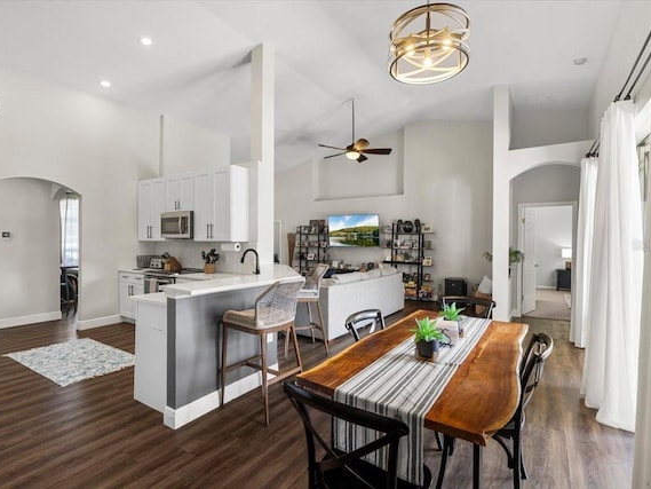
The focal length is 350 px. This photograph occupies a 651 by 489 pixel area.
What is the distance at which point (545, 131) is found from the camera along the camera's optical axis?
6.67 m

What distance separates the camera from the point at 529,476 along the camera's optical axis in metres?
2.18

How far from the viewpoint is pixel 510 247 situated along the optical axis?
6.60 meters

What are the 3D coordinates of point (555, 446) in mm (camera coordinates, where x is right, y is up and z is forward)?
(1624, -1423, 2513)

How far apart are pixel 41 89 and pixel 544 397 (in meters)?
7.16

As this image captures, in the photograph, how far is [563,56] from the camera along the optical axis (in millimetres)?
4626

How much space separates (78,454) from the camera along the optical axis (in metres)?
2.36

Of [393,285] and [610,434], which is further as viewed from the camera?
[393,285]

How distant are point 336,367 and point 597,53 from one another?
524 cm

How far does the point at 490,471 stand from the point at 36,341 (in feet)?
18.3

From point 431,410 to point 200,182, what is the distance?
463 centimetres

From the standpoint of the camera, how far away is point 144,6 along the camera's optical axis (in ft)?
12.4

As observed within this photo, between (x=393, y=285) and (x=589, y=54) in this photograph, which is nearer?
(x=589, y=54)

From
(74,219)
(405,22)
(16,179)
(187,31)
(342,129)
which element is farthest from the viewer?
(342,129)

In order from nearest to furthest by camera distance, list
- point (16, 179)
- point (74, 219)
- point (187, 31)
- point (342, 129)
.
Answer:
1. point (187, 31)
2. point (16, 179)
3. point (74, 219)
4. point (342, 129)

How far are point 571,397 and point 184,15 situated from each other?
5581 millimetres

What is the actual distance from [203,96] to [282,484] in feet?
18.3

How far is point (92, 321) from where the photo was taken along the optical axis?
5.51 meters

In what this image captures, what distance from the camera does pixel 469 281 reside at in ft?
26.1

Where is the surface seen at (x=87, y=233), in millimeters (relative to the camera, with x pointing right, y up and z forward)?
(-3721, 179, 5515)

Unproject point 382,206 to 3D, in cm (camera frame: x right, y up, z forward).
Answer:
(144, 96, 898)

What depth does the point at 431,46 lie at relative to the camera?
243cm

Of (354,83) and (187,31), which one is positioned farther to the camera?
(354,83)
